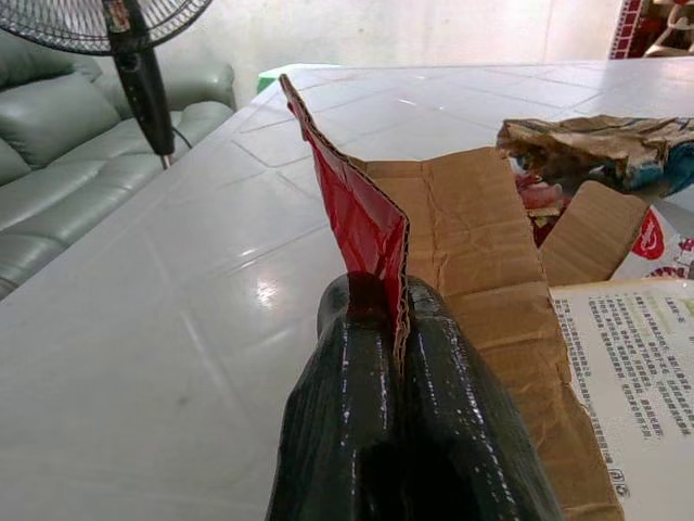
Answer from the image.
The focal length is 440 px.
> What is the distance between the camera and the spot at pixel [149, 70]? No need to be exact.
71 cm
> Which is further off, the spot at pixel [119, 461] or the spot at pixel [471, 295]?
the spot at pixel [119, 461]
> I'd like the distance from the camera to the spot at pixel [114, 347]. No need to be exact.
19 cm
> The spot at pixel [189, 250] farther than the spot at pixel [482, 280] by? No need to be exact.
14 cm
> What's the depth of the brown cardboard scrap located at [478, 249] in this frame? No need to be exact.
13 cm
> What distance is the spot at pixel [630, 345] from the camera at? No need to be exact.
15 cm
